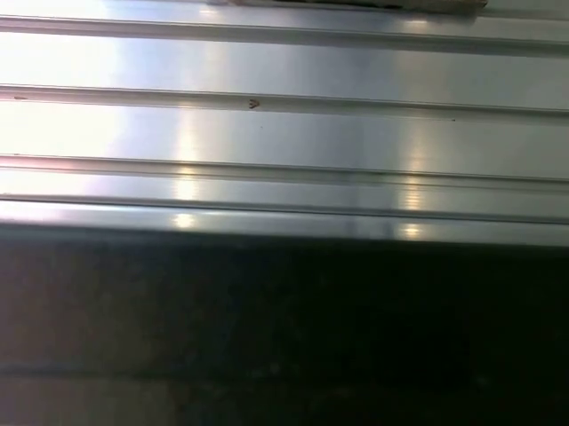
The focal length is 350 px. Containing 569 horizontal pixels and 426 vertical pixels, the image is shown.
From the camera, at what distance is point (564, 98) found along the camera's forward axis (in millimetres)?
198

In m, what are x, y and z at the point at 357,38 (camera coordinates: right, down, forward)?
(0.043, -0.102, 0.200)

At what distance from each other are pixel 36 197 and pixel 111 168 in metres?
0.044

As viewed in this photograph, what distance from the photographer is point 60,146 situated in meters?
0.197

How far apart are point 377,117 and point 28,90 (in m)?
0.197

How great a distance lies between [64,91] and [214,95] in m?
0.085

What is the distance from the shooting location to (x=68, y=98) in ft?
0.649

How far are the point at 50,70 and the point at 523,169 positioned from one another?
274 millimetres

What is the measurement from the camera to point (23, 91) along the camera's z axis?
0.197 m

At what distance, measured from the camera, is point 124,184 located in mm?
196

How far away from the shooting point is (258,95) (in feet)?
0.651

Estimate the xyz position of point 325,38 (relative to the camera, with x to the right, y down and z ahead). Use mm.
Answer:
(25, -102, 200)

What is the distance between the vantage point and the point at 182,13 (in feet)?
0.655

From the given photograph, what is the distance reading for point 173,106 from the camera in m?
0.199

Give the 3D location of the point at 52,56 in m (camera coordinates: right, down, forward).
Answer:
(-0.130, -0.091, 0.198)

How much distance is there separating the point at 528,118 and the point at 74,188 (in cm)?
26.0

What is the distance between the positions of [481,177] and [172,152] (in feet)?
0.574

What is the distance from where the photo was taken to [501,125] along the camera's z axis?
0.654 ft
